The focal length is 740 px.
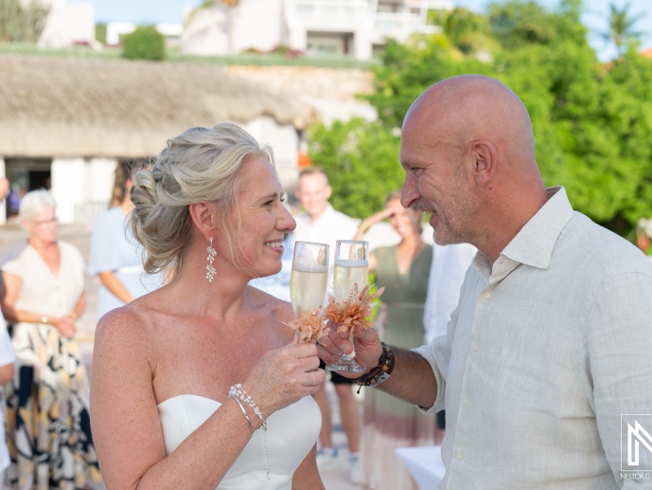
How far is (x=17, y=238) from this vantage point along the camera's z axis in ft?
70.3

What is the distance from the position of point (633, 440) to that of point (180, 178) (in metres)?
1.49

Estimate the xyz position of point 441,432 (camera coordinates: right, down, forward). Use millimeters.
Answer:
(903, 1466, 5811)

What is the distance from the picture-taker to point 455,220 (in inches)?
81.9

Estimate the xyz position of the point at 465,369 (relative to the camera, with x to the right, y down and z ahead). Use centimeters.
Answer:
(40, 35, 211)

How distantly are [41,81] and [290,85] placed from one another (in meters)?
12.6

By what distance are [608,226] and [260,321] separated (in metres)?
27.0

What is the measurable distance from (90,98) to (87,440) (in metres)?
25.3

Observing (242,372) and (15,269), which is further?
(15,269)

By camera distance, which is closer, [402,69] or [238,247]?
[238,247]

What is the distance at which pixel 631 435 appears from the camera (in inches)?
64.8

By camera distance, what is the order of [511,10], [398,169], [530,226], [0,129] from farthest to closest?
1. [511,10]
2. [0,129]
3. [398,169]
4. [530,226]

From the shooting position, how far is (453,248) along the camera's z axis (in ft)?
16.5

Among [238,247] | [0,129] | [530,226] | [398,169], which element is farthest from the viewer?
[0,129]

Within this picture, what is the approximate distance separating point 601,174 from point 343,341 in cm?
2491

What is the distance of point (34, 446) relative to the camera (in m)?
5.55

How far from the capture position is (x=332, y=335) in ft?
7.37

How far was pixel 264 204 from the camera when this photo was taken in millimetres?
2405

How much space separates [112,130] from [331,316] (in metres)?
26.5

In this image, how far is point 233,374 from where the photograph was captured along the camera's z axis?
237 cm

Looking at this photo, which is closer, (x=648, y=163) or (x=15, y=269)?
(x=15, y=269)

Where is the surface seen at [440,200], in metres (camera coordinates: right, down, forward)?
(0.32, -0.12, 2.08)

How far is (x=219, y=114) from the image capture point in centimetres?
3005
